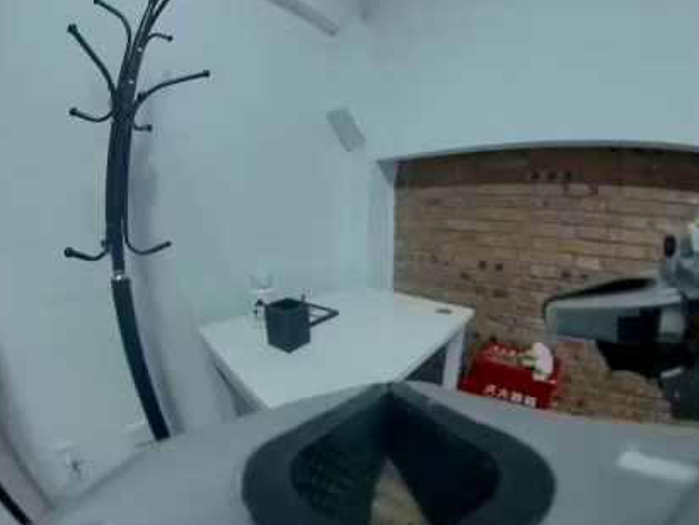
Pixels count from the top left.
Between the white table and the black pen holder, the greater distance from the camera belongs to the white table.
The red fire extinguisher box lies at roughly 916 millimeters from the camera.
